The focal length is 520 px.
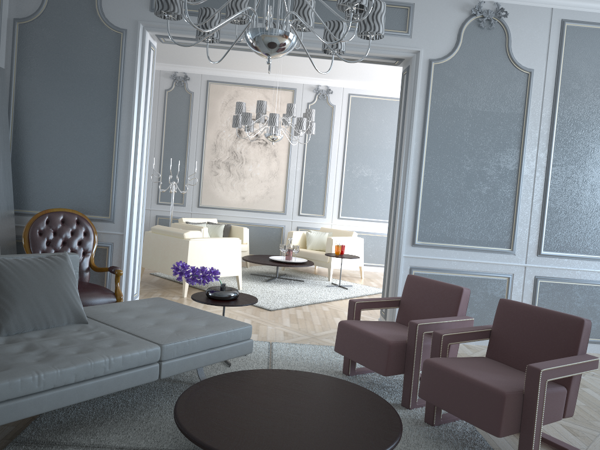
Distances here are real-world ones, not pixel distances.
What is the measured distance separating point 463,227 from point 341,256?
6.99 feet

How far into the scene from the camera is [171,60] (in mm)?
7152

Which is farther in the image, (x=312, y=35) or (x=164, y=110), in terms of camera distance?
(x=164, y=110)

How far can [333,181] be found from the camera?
764 centimetres

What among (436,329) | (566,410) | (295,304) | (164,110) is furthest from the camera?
(164,110)

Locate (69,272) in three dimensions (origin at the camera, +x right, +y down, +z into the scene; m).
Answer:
(-1.11, 0.27, 2.51)

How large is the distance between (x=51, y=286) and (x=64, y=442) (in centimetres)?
69

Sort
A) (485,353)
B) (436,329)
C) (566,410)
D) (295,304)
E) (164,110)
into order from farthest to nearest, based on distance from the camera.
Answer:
(164,110)
(295,304)
(485,353)
(436,329)
(566,410)

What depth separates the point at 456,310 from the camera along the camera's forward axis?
9.58 feet

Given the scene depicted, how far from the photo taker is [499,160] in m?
4.04

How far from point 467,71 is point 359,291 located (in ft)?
9.32

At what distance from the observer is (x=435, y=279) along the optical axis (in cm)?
406

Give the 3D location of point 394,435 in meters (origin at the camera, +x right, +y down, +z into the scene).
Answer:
(0.34, 0.79, 1.87)

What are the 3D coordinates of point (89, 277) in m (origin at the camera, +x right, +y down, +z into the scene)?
(-1.59, 0.47, 3.94)

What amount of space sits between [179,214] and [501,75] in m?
4.97

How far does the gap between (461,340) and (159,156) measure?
5872 mm

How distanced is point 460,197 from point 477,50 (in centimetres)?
114

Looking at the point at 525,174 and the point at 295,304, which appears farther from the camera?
the point at 295,304

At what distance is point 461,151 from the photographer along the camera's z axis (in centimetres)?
402

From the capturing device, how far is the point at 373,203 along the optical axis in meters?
7.68

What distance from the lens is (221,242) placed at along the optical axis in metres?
5.25

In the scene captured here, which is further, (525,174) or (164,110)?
(164,110)

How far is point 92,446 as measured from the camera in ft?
6.76
